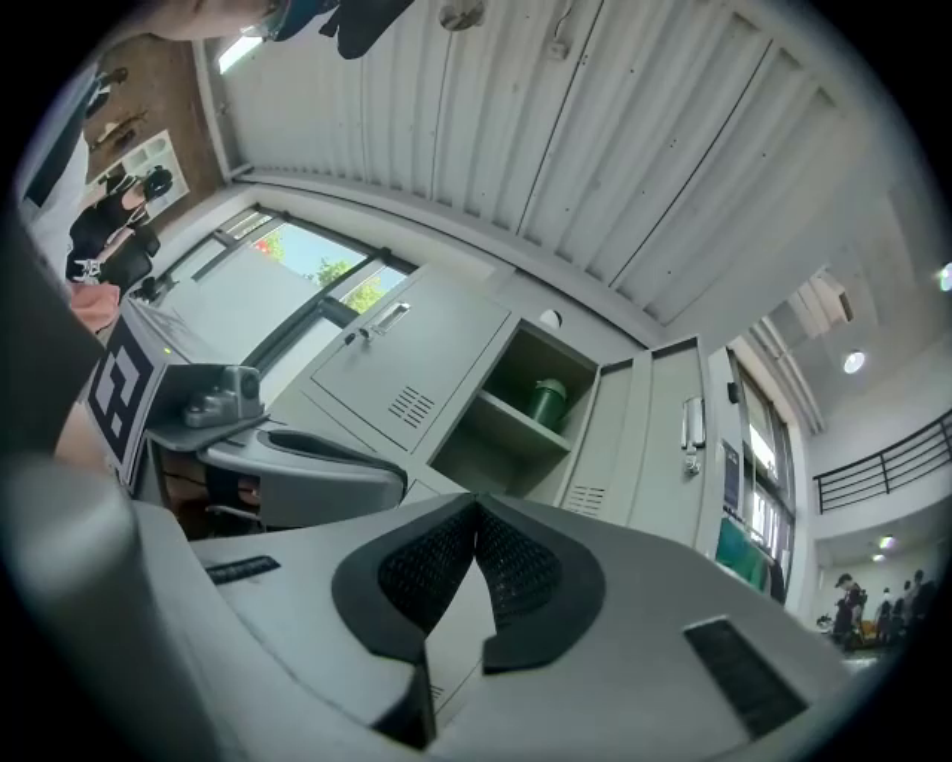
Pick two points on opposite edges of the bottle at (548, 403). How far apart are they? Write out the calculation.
Actual size ~ 9.4 cm
Endpoints: (531, 399), (566, 407)
Size in pixels = sqrt((566 - 531)**2 + (407 - 399)**2) = 36 px
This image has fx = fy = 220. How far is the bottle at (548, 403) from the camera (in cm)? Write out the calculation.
Depth = focal length * actual size / size in pixels = 220 * 9.4 / 36 = 57.4 cm
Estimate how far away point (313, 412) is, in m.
0.357
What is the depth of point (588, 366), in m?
0.549
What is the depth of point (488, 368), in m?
0.471
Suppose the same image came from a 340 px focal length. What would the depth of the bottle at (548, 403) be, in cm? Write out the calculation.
Depth = focal length * actual size / size in pixels = 340 * 9.4 / 36 = 88.8 cm
